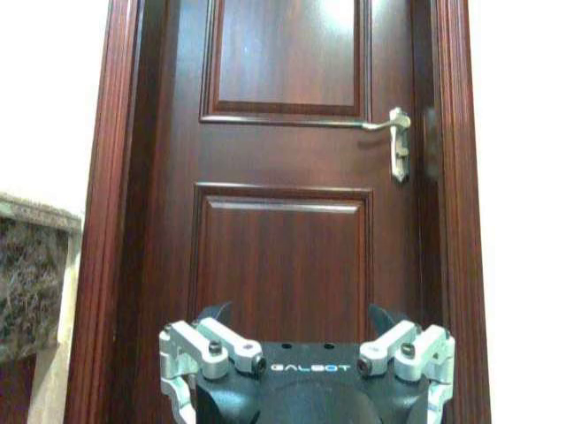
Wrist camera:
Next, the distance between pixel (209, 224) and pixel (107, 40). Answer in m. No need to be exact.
0.39
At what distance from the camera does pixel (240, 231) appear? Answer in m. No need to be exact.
0.71
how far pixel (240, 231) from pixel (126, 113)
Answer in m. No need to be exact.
0.33
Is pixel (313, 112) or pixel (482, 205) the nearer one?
pixel (482, 205)
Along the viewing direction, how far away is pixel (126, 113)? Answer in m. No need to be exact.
0.63
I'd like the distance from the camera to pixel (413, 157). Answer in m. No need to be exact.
0.72
